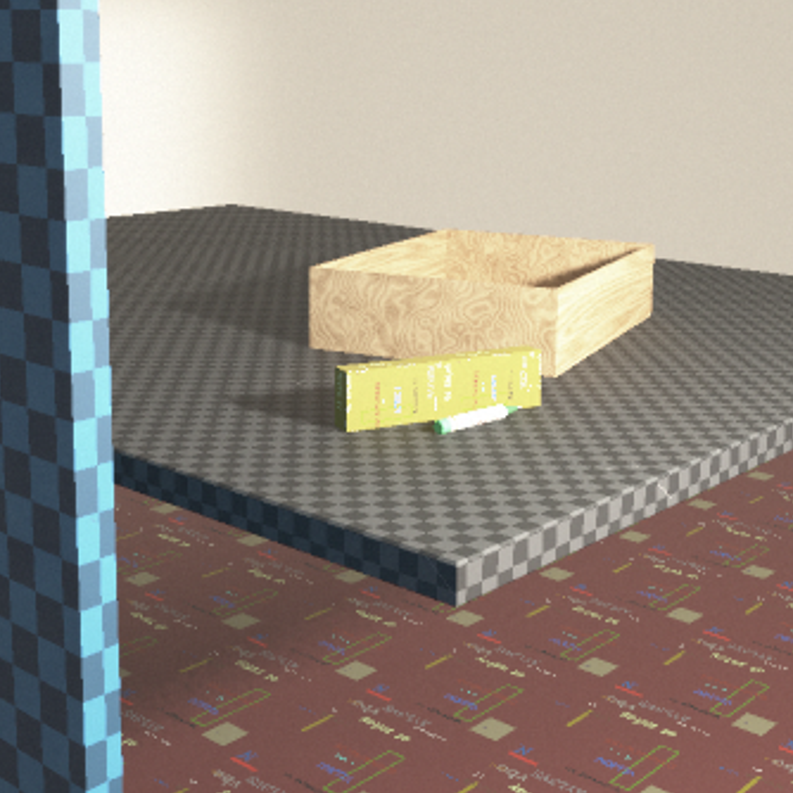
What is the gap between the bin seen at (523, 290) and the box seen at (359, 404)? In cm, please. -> ~10 centimeters
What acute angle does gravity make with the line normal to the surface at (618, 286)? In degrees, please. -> ~90 deg
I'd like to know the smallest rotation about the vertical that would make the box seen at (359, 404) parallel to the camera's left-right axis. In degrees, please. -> ~28 deg
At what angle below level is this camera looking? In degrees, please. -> ~15 deg
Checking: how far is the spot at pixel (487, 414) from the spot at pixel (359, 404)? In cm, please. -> ~11 centimeters
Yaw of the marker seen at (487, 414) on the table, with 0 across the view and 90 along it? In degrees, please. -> ~43 deg
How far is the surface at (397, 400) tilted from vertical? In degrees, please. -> ~0 deg
